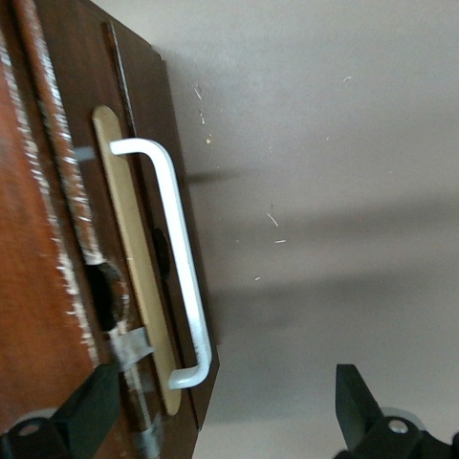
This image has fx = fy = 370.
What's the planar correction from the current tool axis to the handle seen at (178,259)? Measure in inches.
Shift 1.4 in left and 1.5 in up.

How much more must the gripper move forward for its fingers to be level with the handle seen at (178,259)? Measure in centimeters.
Still 8.0 cm.

